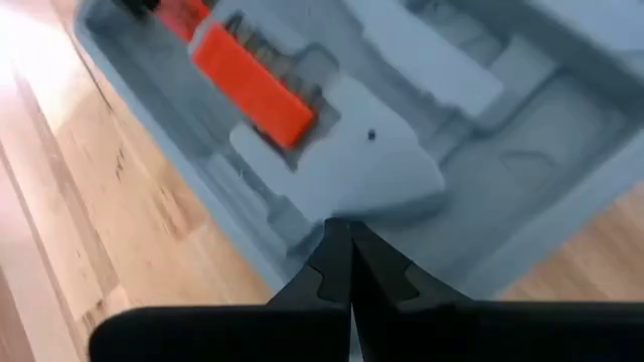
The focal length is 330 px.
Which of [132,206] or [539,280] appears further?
[132,206]

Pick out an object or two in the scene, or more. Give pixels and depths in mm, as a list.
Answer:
- orange bit holder (252, 85): 121 mm

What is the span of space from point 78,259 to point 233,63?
155 mm

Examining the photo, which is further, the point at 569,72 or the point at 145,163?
the point at 145,163

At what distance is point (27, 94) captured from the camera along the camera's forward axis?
21.2cm

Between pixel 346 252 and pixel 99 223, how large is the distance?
0.167m

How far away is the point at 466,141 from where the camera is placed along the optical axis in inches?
4.18

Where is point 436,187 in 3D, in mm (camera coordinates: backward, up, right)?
(-104, -2, 37)

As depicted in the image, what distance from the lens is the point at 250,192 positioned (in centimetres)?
12.7

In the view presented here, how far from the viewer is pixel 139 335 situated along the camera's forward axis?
0.035 metres

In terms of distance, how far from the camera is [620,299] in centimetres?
9.7

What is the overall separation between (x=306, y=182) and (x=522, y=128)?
72 mm

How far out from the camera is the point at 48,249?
19.9 centimetres

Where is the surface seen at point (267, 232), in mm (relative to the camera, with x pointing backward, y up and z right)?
(-123, -19, -20)

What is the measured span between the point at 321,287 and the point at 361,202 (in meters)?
0.049

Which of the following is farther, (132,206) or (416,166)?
(132,206)

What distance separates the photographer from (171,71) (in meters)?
0.150

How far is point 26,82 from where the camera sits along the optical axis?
0.700 feet
